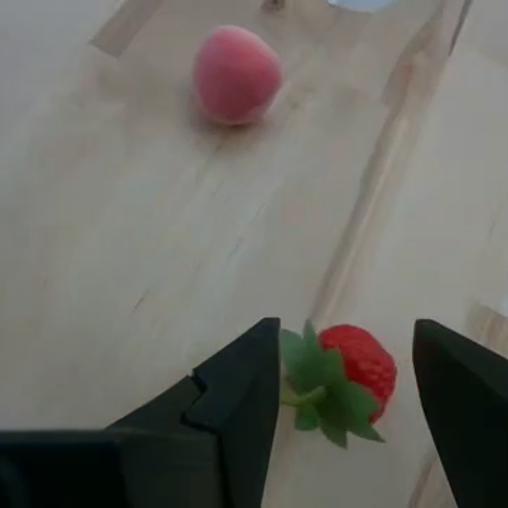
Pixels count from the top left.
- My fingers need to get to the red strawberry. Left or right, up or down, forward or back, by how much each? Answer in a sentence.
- The fingertips need to go 0.4 cm right, 1.6 cm down and 1.0 cm forward.
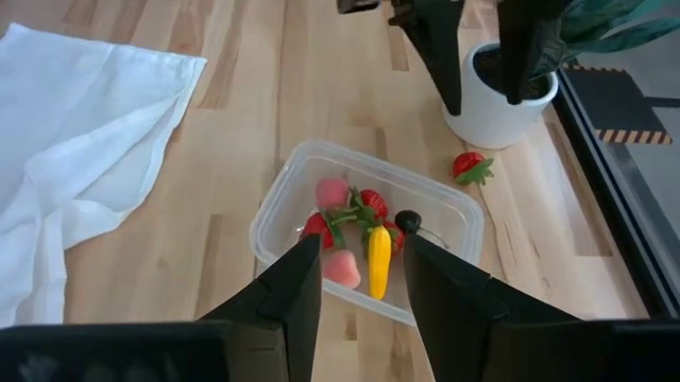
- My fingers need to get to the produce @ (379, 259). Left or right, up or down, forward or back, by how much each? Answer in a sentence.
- The fingertips need to go 2.3 cm right, 9.6 cm down and 14.8 cm forward.
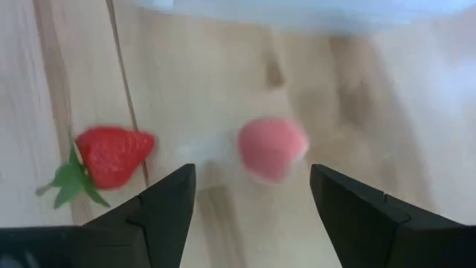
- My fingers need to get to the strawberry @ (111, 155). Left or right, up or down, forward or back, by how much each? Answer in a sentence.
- The fingertips need to go 6.6 cm left, 0.9 cm up and 0.1 cm forward.
